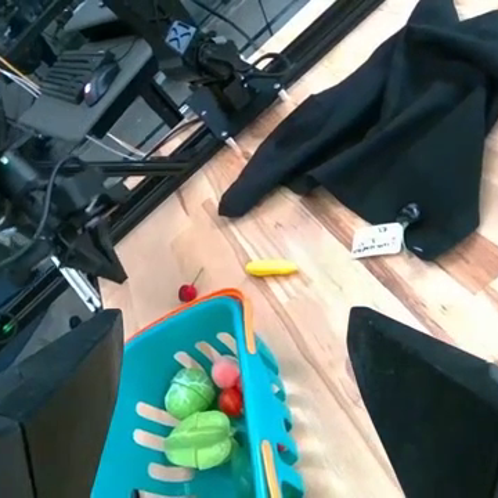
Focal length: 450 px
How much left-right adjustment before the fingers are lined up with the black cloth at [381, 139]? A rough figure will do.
18 centimeters to the right
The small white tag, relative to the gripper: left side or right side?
right
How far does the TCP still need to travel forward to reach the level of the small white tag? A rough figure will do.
32 centimeters
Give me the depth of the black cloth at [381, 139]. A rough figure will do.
47 centimeters
